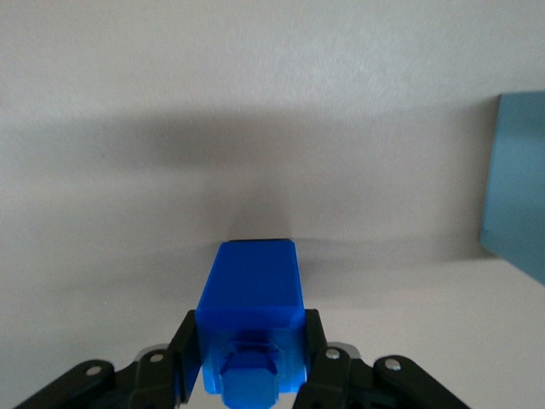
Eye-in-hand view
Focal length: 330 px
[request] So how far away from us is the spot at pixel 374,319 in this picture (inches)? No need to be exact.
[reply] 9
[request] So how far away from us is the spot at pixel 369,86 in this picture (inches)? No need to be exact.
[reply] 7
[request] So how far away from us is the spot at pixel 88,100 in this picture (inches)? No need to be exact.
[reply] 7
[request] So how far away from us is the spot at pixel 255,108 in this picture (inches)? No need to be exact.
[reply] 7
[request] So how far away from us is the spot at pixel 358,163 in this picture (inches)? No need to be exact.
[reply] 7
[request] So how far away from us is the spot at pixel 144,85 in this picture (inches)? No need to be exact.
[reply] 7
